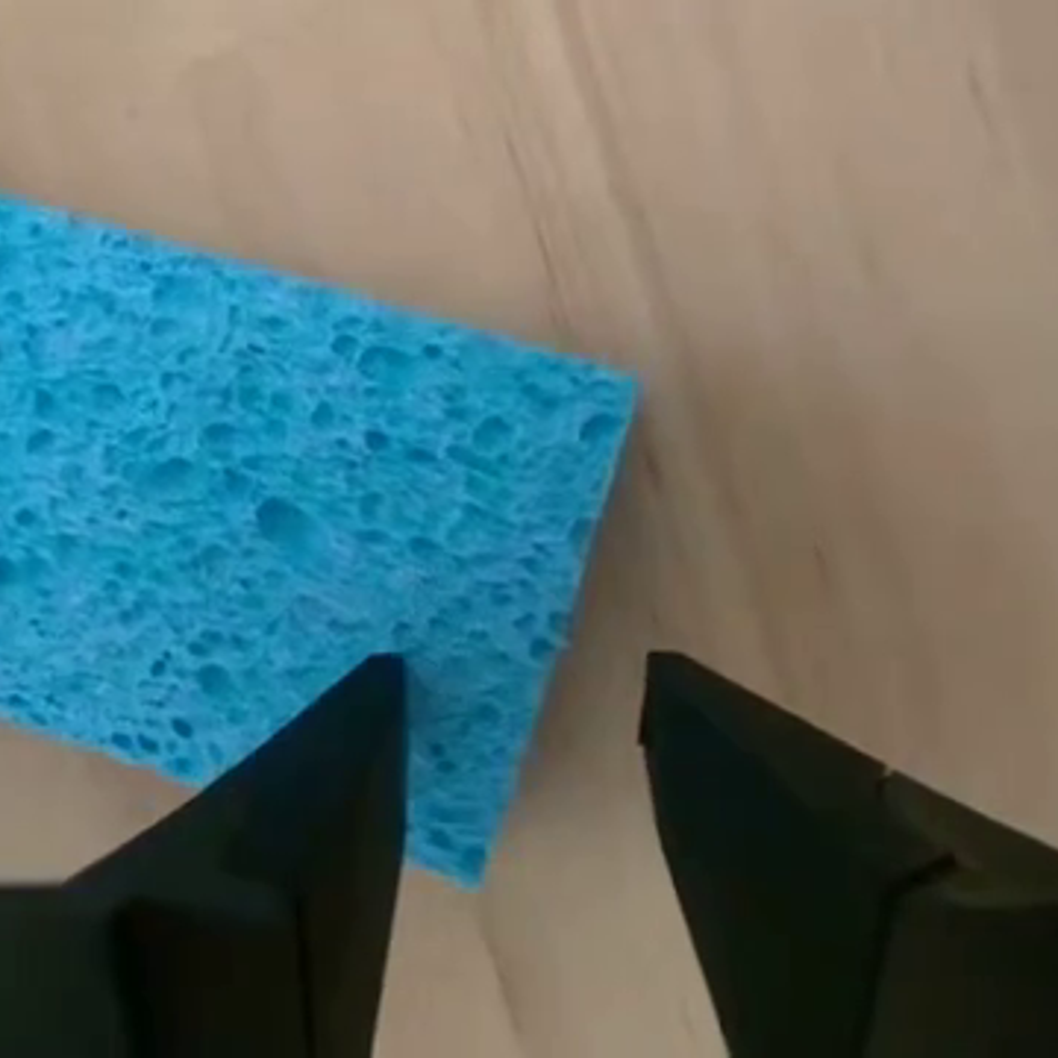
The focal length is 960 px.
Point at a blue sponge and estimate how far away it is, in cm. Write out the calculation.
Location: (148, 480)
Edges: (88, 744), (229, 262)
Apparent span = sqrt((229 - 88)**2 + (744 - 262)**2) = 502 px
Physical span ~ 6.0 cm
Depth = focal length * physical span / apparent span = 960 * 6.0 / 502 = 11.5 cm
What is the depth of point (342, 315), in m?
0.107
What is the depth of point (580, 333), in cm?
12.1
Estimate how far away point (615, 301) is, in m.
0.120
